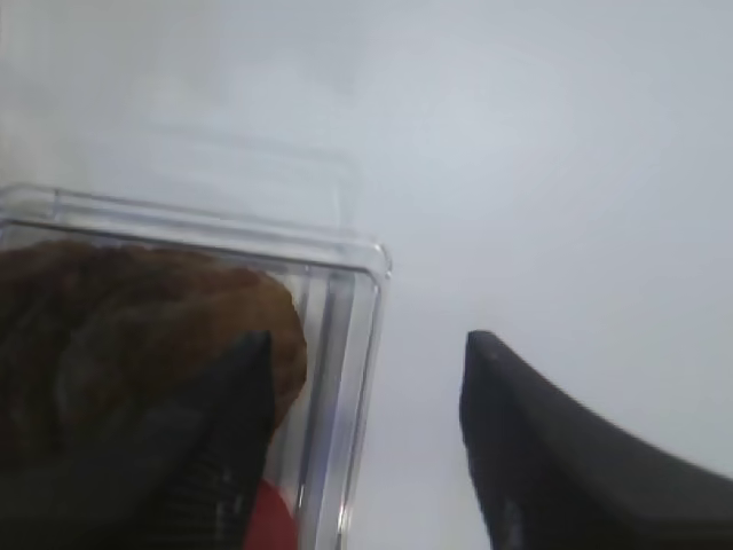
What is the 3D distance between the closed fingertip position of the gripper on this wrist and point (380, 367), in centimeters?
12.3

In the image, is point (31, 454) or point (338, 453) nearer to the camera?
point (31, 454)

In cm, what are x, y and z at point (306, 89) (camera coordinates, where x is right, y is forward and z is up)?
(-2.6, 22.9, 6.9)

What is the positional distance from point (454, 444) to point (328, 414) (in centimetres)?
5.8

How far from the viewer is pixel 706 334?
254mm

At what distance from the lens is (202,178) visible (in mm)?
228

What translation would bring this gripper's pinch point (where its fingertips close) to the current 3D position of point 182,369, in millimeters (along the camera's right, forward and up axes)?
(-61, 61, -11)

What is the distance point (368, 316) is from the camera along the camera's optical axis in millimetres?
240

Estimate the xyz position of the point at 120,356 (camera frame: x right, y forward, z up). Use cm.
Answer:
(-7.5, 17.1, -3.0)

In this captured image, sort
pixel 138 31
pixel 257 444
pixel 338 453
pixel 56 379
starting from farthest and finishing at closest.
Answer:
pixel 338 453 → pixel 138 31 → pixel 56 379 → pixel 257 444

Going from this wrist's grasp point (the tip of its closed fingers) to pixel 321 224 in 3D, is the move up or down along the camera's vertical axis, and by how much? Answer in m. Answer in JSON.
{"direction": "up", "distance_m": 0.039}

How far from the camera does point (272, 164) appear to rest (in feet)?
0.756

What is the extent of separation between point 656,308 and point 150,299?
210 mm

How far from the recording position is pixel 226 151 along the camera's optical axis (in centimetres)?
22.9

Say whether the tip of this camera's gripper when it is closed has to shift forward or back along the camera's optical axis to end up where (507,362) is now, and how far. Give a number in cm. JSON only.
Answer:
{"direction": "back", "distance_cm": 2.2}

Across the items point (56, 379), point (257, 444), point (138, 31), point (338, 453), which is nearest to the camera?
point (257, 444)

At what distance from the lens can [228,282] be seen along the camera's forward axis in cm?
19.3

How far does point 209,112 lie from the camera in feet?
0.744

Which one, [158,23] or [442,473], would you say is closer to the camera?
[158,23]

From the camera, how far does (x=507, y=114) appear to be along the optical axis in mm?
237

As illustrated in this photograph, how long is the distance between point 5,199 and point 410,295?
0.167 metres

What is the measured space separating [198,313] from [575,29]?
0.189 m

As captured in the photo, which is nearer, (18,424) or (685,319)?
(18,424)

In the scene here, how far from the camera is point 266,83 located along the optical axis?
227 millimetres

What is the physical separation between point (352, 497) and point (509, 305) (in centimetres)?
11.0

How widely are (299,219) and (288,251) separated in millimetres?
14

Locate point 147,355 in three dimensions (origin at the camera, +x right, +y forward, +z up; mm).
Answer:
(-69, 175, -31)
